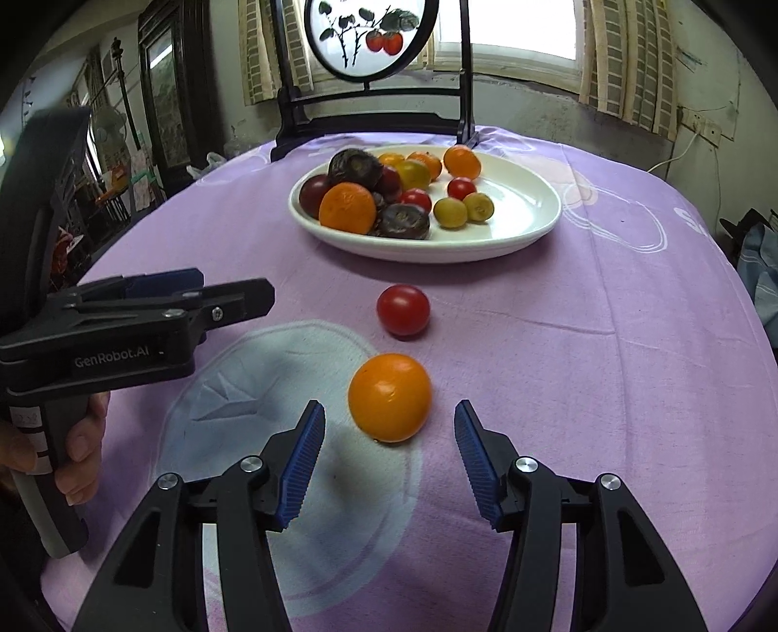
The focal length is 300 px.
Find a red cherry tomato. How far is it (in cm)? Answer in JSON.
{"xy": [402, 309], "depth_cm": 15.9}
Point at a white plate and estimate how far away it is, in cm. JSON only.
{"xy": [506, 243], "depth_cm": 17.3}
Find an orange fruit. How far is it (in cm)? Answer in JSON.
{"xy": [390, 396], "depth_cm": 11.9}
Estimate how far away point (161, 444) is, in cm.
13.1
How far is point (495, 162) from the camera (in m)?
0.30
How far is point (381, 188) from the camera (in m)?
0.24
